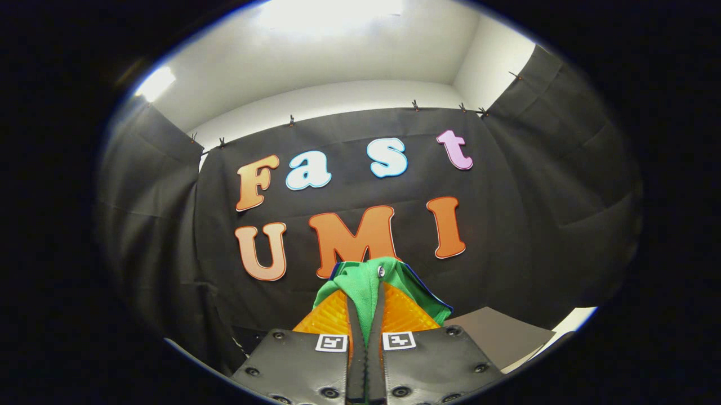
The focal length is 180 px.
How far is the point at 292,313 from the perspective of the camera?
0.70 metres

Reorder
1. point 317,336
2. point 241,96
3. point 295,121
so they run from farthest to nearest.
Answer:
1. point 241,96
2. point 295,121
3. point 317,336

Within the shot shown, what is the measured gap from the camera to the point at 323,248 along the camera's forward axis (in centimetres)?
75.6

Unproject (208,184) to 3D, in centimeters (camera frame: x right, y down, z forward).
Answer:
(-103.2, -19.0, 87.2)

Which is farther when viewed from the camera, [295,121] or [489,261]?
[295,121]

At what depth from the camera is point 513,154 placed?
2.570ft

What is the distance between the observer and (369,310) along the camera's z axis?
0.10 m

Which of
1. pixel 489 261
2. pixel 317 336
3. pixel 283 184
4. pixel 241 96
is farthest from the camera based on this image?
pixel 241 96

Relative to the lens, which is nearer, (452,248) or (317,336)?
(317,336)

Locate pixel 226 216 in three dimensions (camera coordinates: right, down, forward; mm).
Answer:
(-804, 46, 851)

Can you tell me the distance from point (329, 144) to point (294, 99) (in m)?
1.25

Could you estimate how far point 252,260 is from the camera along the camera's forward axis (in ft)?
2.55

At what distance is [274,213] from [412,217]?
64.7cm

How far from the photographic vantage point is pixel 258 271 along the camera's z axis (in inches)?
29.92

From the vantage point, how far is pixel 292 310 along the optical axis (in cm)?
70.7

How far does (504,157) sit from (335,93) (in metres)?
1.68

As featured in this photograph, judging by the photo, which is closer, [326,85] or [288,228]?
[288,228]

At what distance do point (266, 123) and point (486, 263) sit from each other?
6.979 feet

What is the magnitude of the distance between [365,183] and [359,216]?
0.611 ft

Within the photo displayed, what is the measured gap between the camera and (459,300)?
0.68 metres

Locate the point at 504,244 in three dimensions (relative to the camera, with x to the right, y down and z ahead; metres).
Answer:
(0.701, 0.198, 0.717)

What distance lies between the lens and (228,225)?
2.751 ft

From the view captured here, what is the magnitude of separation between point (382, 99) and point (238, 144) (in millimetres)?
1343
